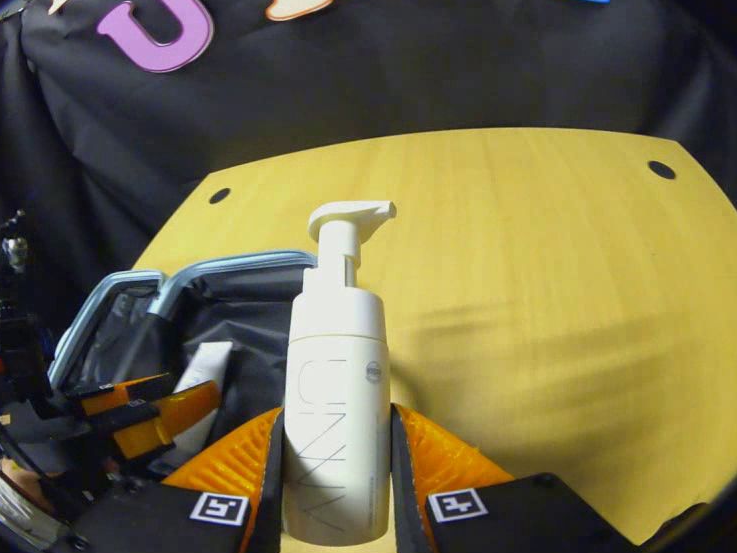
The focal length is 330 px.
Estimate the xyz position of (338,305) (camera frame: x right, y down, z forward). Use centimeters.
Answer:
(-1.2, 1.4, 13.4)

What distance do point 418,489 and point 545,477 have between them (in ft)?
0.126

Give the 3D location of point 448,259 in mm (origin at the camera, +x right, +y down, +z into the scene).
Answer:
(96, -23, 372)

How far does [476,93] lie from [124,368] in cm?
74.8

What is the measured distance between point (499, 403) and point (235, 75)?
772 mm

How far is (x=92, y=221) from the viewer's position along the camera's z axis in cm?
72.1

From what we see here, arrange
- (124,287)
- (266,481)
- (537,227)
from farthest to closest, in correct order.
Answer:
(124,287), (537,227), (266,481)

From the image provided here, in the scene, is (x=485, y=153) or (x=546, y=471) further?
(x=485, y=153)

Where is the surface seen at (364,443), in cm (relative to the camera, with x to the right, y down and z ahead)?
(0.0, 7.0, 10.4)

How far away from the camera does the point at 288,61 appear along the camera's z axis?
1.584ft

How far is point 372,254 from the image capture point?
1.347 feet

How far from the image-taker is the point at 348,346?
124 millimetres

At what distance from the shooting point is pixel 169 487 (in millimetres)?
56

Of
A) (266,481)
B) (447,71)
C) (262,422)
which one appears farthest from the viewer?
(447,71)

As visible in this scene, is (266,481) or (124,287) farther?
(124,287)

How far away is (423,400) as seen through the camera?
27.1 centimetres

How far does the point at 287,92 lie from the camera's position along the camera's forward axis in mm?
549

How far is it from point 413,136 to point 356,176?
179 millimetres

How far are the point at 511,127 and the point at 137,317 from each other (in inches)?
30.93

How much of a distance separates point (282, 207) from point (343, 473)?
525 millimetres

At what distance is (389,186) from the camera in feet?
1.646

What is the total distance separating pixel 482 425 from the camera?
0.788ft
